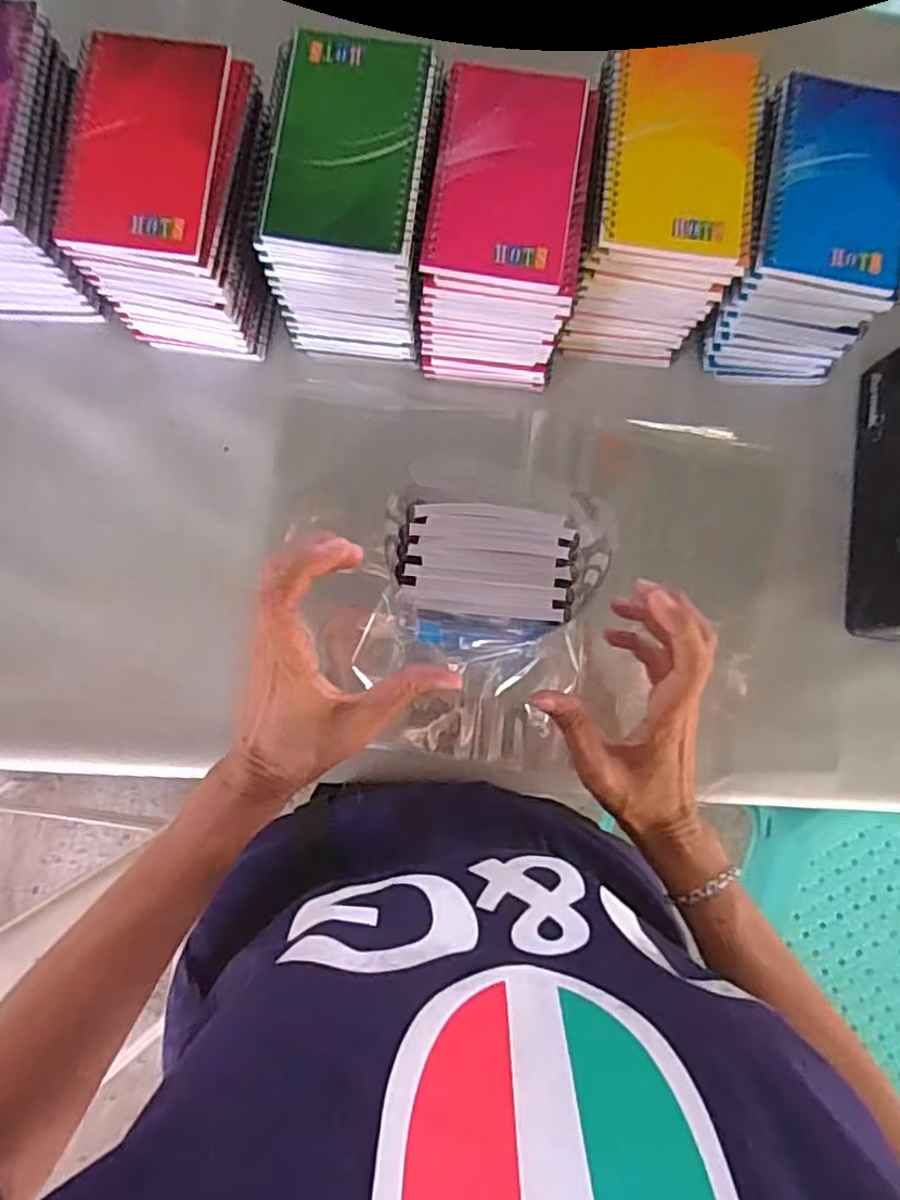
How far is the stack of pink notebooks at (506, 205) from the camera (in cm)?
45.6
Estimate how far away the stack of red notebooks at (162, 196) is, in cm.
44.9
